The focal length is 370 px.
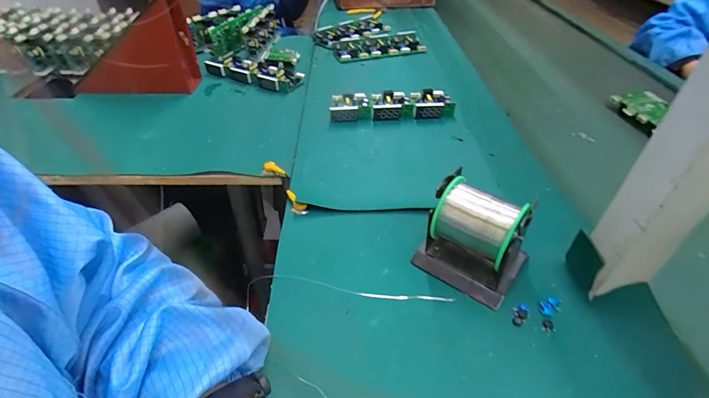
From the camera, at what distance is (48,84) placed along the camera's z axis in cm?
74.2

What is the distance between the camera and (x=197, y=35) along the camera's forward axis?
2.685 feet

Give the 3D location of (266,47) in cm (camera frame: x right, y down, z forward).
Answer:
(-19.6, -33.7, 82.5)

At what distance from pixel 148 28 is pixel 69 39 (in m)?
0.21

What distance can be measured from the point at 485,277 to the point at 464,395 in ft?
0.37

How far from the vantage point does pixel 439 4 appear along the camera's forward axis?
3.467ft

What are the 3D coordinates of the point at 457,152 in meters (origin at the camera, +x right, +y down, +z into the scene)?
(0.150, -0.068, 0.538)

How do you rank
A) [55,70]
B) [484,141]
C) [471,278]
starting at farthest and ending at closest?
[55,70] > [484,141] > [471,278]

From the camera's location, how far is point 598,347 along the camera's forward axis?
1.007ft

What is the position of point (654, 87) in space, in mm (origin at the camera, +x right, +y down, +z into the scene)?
(453, -168, 559)

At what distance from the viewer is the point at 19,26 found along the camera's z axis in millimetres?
721

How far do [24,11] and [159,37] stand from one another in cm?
38.7

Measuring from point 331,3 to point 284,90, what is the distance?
48.1 cm

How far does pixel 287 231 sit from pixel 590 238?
0.30 meters

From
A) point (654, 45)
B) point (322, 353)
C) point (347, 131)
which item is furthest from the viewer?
point (654, 45)

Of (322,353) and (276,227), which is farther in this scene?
(276,227)

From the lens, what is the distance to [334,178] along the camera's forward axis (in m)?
0.59

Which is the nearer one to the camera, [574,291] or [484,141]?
[574,291]

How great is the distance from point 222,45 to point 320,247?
0.60 meters

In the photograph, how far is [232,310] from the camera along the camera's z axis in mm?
278

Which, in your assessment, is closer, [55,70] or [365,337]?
[365,337]

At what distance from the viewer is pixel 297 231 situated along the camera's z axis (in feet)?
1.38

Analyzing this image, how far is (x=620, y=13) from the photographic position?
61.48 inches
